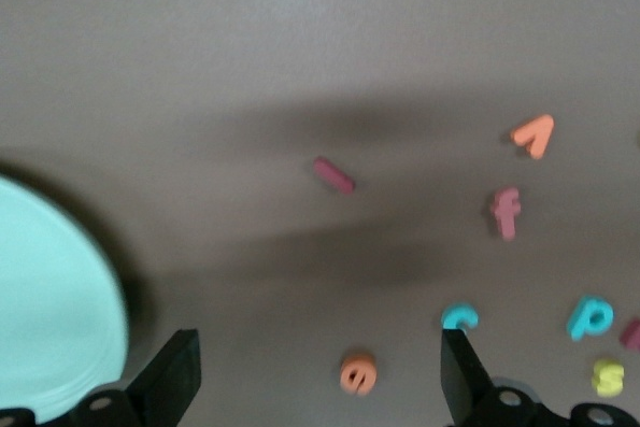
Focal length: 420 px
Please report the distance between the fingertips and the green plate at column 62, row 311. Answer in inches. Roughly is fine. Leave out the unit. 8
